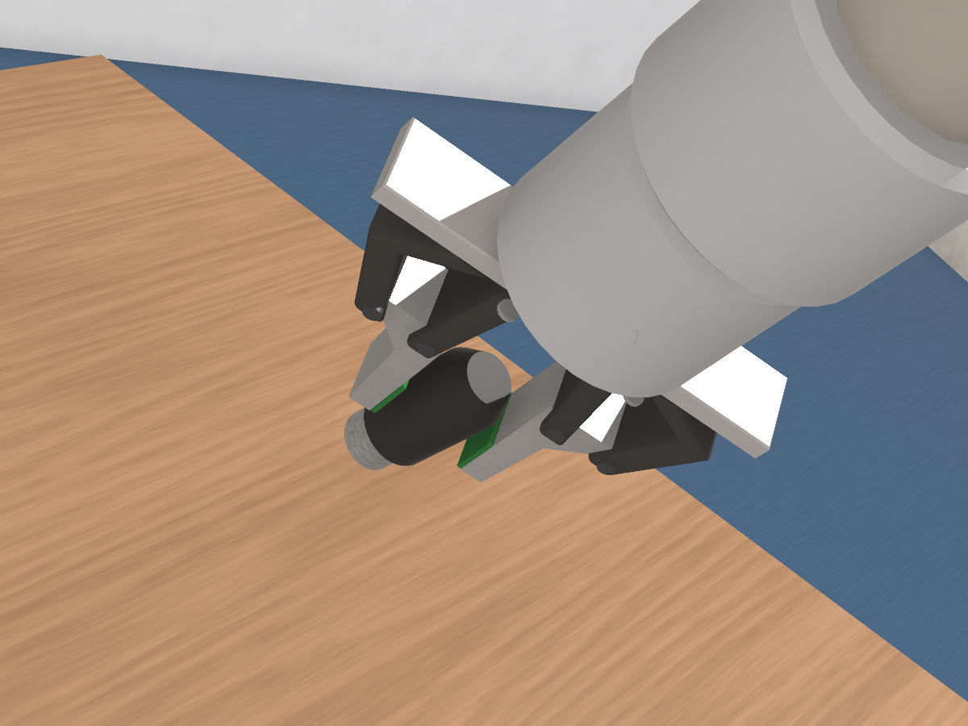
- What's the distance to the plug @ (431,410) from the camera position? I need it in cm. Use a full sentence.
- From the viewpoint of this photo, the plug @ (431,410) is 51.7 centimeters away.
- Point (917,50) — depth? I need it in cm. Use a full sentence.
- Relative to the camera, point (917,50) sits at a depth of 37.7 centimeters.
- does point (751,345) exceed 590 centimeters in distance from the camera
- nope
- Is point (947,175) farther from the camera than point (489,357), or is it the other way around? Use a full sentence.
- Out of point (947,175) and point (489,357), the one further from the camera is point (489,357).
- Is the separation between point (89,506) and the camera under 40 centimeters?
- nope
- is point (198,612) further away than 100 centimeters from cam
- nope
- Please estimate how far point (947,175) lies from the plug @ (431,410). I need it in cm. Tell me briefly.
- Straight-line distance, point (947,175) to the plug @ (431,410): 16.6 centimeters.
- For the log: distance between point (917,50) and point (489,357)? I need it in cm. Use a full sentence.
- The 3D distance between point (917,50) and point (489,357) comes to 16.8 centimeters.
